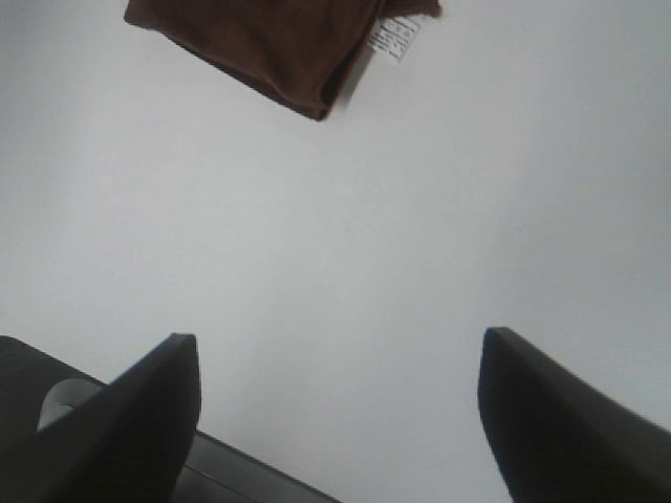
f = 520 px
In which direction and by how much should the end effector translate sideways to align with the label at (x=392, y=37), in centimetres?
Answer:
Looks like 4.0 centimetres to the right.
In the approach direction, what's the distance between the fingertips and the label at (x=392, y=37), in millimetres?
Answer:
245 millimetres.
